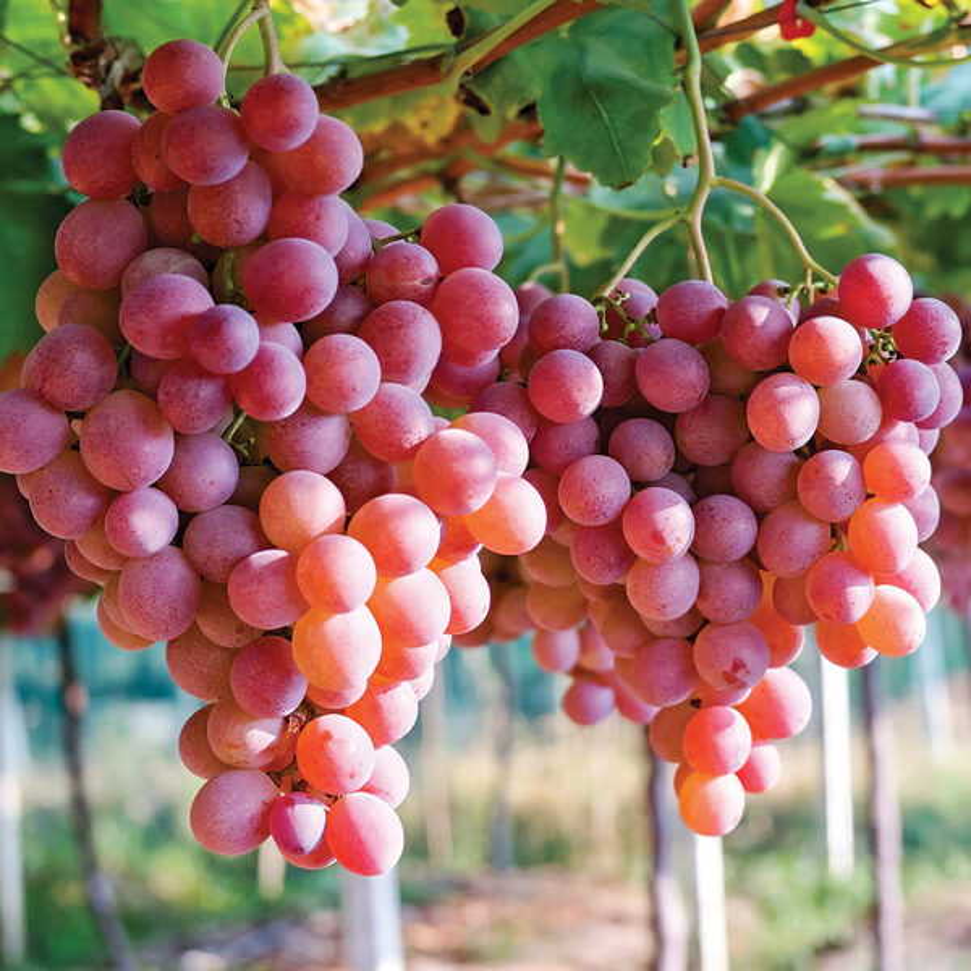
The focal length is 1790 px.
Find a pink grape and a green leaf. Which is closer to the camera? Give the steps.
Pink grape: at (127, 440), depth ≈ 41.2 cm
Green leaf: at (607, 94), depth ≈ 56.9 cm
Depths: 41.2 < 56.9
Answer: pink grape
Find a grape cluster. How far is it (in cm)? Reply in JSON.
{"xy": [724, 507], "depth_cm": 47.1}
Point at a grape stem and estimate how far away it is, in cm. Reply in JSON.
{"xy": [782, 224], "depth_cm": 48.5}
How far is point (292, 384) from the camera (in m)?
0.412
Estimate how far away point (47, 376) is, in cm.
41.9
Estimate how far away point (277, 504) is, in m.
0.415
